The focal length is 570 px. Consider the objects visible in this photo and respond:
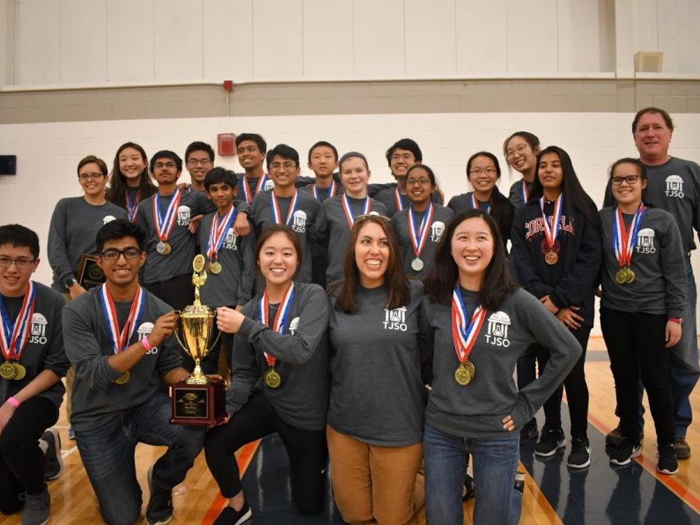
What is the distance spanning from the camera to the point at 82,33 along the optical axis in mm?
7755

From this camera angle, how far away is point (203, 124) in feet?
25.3

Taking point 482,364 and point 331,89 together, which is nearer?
point 482,364

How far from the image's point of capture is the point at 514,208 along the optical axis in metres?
4.03

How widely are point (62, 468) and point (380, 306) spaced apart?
2306mm

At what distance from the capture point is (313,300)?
2715 millimetres

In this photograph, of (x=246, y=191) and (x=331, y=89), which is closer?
(x=246, y=191)

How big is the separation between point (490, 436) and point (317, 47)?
6.56 metres

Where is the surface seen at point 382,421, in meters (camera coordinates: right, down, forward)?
(0.15, 0.72, 2.57)

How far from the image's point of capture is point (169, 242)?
4.08 meters

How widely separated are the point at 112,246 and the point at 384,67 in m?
5.83

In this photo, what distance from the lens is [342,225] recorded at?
386cm

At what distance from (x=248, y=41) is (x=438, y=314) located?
20.9 feet

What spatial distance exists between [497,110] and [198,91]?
13.3 feet

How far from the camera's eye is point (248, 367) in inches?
115

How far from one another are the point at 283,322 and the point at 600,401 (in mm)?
3411

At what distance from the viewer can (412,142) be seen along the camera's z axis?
458cm

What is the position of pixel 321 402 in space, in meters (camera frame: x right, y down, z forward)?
(-0.14, 0.70, 2.81)

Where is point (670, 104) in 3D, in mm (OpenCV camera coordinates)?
(4327, -2135, 7782)

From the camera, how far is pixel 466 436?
2.37m

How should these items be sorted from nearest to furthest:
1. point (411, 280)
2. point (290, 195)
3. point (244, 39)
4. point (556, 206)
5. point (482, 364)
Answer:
point (482, 364)
point (411, 280)
point (556, 206)
point (290, 195)
point (244, 39)

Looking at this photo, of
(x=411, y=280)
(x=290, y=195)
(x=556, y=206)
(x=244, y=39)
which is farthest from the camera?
(x=244, y=39)

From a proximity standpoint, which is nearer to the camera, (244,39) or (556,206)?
(556,206)
